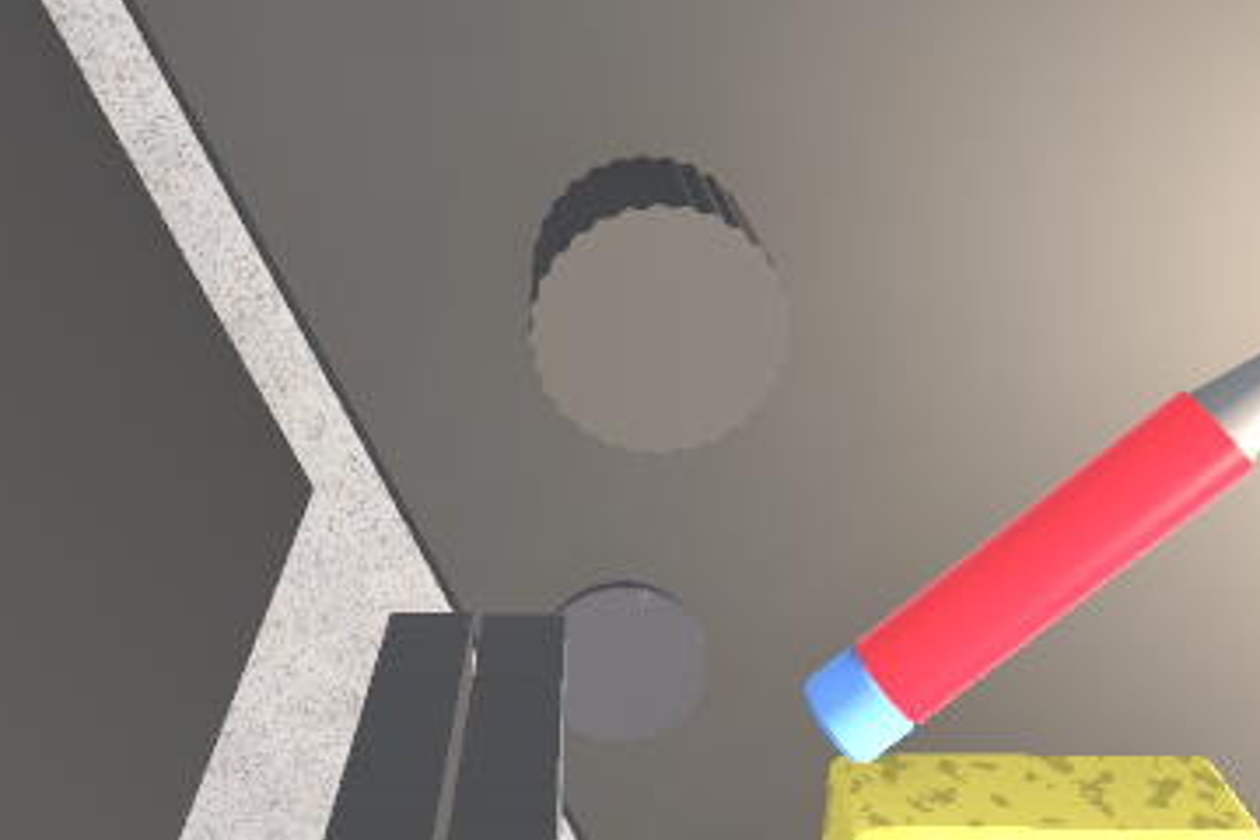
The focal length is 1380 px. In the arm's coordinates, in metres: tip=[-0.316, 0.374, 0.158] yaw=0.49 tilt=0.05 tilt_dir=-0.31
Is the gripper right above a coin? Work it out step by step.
Coin: at (628, 659)
Spot straight below the gripper: (500, 445)
Offset right in the image ≈ 0.018 m
Offset up in the image ≈ -0.032 m
Image right, in the arm's axes = (cos(yaw), sin(yaw)) = (cos(0.49), sin(0.49)) = (0.882, 0.471)
Image up, in the arm's axes = (-sin(yaw), cos(yaw)) = (-0.471, 0.882)
Move = offset right · image right + offset up · image up = 0.018 · (0.882, 0.471) + (-0.032) · (-0.471, 0.882) = (0.031, -0.020) m
Target = tip + move = (-0.316, 0.374) + (0.031, -0.020) = (-0.285, 0.354) m
Distance to move = √(0.031² + (-0.020)²) = 0.037 m
Lined up (within 0.02 m)? 0.037 ≥ 0.02, so no
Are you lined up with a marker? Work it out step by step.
Marker: at (1079, 537)
Spot straight below the gripper: (500, 445)
Offset right in the image ≈ 0.077 m
Offset up in the image ≈ -0.008 m
Image right, in the arm's axes = (cos(yaw), sin(yaw)) = (cos(0.49), sin(0.49)) = (0.882, 0.471)
Image up, in the arm's axes = (-sin(yaw), cos(yaw)) = (-0.471, 0.882)
Move = offset right · image right + offset up · image up = 0.077 · (0.882, 0.471) + (-0.008) · (-0.471, 0.882) = (0.072, 0.029) m
Target = tip + move = (-0.316, 0.374) + (0.072, 0.029) = (-0.244, 0.403) m
Distance to move = √(0.072² + 0.029²) = 0.078 m
Lined up (within 0.02 m)? 0.078 ≥ 0.02, so no
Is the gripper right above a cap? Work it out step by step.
Cap: at (656, 306)
Spot straight below the gripper: (500, 445)
Offset right in the image ≈ 0.019 m
Offset up in the image ≈ 0.029 m
Image right, in the arm's axes = (cos(yaw), sin(yaw)) = (cos(0.49), sin(0.49)) = (0.882, 0.471)
Image up, in the arm's axes = (-sin(yaw), cos(yaw)) = (-0.471, 0.882)
Move = offset right · image right + offset up · image up = 0.019 · (0.882, 0.471) + 0.029 · (-0.471, 0.882) = (0.003, 0.035) m
Target = tip + move = (-0.316, 0.374) + (0.003, 0.035) = (-0.313, 0.409) m
Distance to move = √(0.003² + 0.035²) = 0.035 m
Lined up (within 0.02 m)? 0.035 ≥ 0.02, so no
